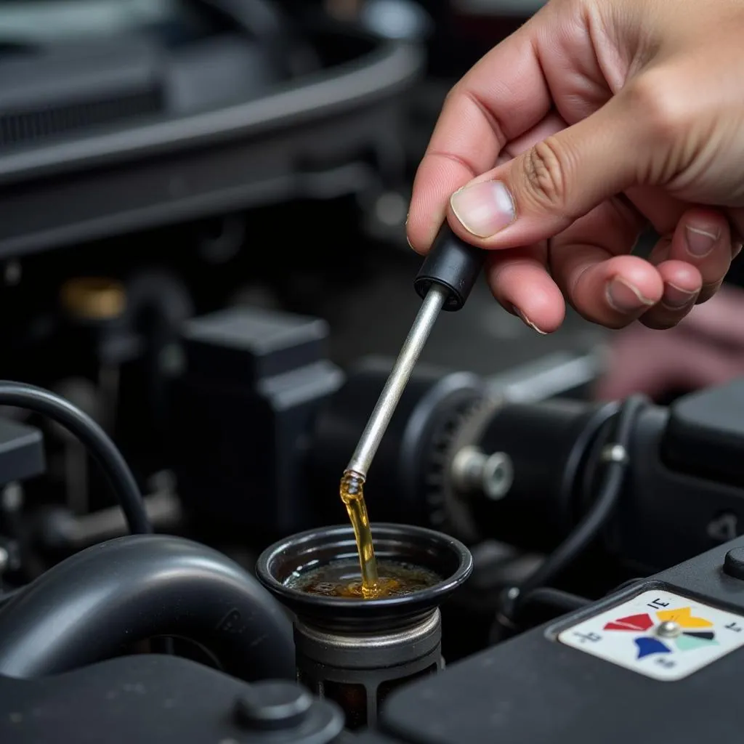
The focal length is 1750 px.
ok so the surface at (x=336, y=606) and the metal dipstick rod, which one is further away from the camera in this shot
the metal dipstick rod
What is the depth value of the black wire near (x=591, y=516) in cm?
about 58.9 cm
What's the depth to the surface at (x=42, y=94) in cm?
about 82.7 cm
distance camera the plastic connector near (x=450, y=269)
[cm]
about 53.4 cm
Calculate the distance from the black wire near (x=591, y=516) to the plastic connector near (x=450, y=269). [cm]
about 10.9 cm
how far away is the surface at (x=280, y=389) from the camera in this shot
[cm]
about 68.2 cm
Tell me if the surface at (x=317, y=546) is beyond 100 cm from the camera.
no
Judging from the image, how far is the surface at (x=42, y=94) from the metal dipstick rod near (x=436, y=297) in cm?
about 36.4 cm
